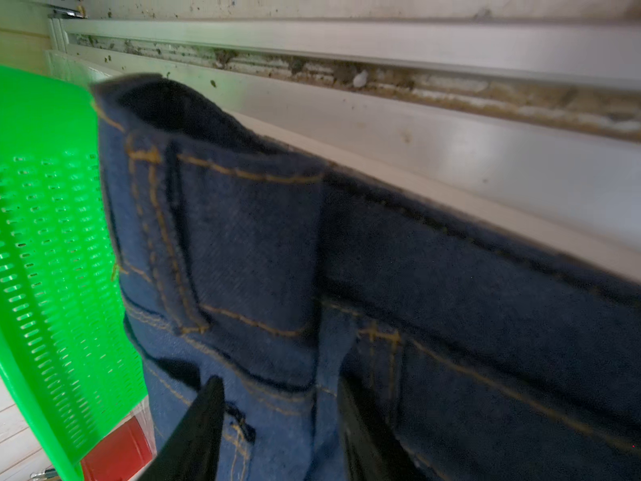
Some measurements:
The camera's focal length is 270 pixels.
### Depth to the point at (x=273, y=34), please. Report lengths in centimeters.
roughly 9.9 cm

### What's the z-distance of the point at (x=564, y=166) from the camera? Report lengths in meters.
roughly 0.069 m

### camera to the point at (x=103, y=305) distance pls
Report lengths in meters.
roughly 0.203 m

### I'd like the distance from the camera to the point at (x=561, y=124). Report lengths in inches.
roughly 2.8 in

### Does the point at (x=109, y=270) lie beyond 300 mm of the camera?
no

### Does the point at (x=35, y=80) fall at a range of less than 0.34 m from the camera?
yes

